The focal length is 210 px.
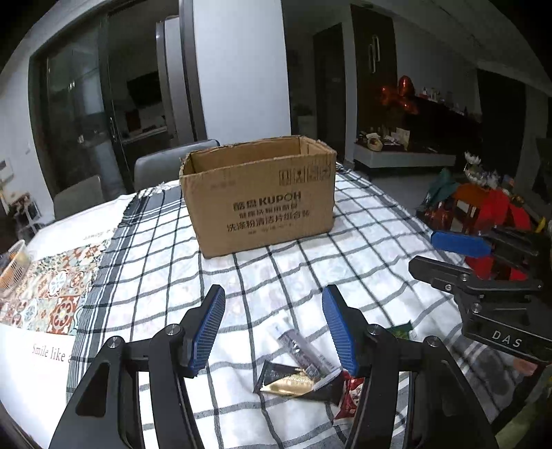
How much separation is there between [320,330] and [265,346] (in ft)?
0.23

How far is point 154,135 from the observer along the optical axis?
2.65m

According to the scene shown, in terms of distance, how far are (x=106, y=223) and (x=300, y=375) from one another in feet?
2.13

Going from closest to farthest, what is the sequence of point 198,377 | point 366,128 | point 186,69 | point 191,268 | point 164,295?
point 198,377, point 164,295, point 191,268, point 186,69, point 366,128

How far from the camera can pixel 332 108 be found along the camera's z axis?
2630mm

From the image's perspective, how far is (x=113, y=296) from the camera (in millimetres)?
282

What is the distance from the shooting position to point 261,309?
26.4 centimetres

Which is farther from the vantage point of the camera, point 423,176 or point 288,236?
point 423,176

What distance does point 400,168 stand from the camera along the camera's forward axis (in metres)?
2.43

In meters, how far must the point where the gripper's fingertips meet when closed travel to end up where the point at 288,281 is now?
0.17

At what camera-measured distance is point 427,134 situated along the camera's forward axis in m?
2.20

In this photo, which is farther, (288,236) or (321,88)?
(321,88)

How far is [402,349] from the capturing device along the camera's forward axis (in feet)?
0.21

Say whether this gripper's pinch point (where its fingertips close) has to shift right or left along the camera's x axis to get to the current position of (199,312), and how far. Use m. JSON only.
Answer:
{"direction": "left", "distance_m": 0.034}

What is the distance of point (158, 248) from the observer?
381mm

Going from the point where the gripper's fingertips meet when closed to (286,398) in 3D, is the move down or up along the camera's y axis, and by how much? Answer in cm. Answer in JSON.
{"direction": "down", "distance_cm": 13.1}

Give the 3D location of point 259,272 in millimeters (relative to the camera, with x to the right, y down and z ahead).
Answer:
(-21, 56, 319)

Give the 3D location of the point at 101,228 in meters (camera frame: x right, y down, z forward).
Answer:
(-0.519, -0.021, 0.484)

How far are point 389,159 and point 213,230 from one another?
2.46m

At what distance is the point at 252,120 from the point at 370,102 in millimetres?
1703

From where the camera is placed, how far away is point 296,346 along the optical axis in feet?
0.66

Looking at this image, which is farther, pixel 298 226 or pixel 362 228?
pixel 362 228

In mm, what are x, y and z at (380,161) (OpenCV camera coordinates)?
(1221, -840, 2105)

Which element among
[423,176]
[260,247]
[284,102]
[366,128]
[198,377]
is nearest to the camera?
[198,377]

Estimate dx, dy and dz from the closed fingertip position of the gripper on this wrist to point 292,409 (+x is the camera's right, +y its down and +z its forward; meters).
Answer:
(0.019, 0.139, 0.028)

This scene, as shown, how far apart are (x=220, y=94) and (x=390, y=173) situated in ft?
7.58

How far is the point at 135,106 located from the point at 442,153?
495.2 cm
